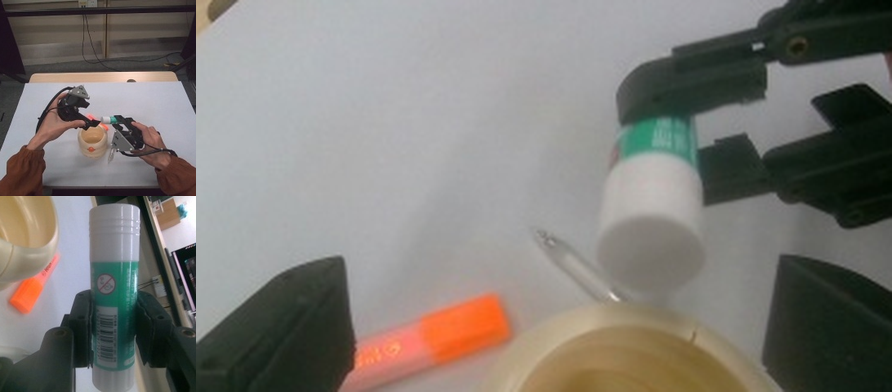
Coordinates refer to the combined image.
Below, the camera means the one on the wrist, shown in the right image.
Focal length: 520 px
### Length of the glue stick at x=652, y=203?
Approx. 5.5cm.

### From this photo, how wide is the glue stick at x=652, y=203?
Approx. 2.9cm.

### Which sits in front relative to the camera, the glue stick at x=652, y=203 or the orange highlighter at x=427, y=345?
The glue stick.

